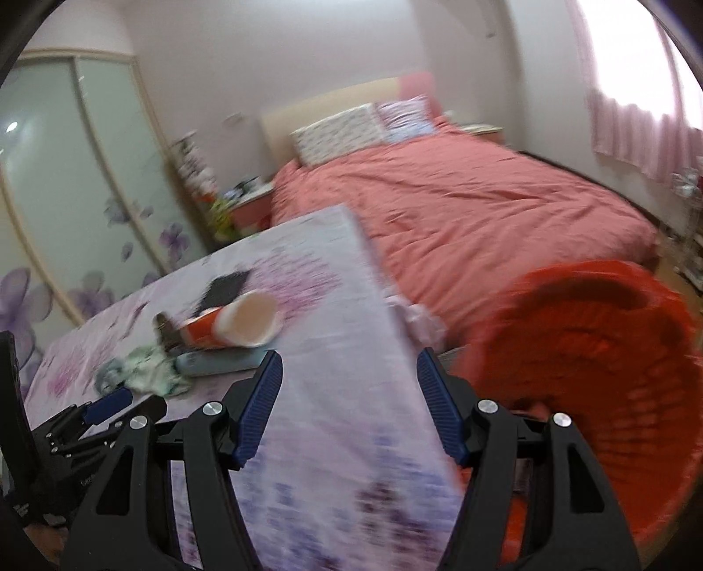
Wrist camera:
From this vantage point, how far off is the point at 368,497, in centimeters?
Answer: The depth is 12.1 cm.
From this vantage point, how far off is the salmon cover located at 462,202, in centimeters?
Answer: The depth is 87.7 cm.
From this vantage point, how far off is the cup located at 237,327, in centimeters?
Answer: The depth is 19.8 cm.
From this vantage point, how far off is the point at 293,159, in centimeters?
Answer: The depth is 190.4 cm.
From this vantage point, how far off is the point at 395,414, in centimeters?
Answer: The depth is 15.8 cm.
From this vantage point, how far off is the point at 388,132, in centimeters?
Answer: The depth is 178.8 cm.
